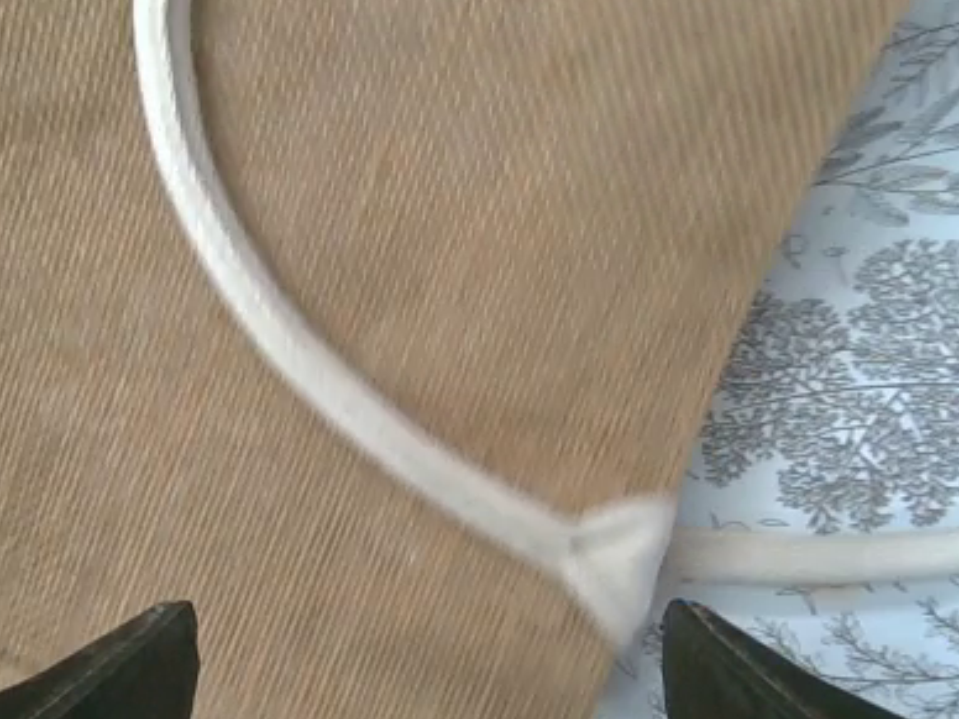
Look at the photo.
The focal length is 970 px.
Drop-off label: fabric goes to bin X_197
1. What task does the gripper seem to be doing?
It seems to be handling or folding a piece of fabric.
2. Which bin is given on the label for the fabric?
bin X_197
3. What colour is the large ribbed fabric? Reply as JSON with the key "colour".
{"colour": "brown"}
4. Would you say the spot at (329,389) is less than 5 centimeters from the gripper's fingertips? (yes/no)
no
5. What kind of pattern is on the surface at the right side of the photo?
grey leafy plant print
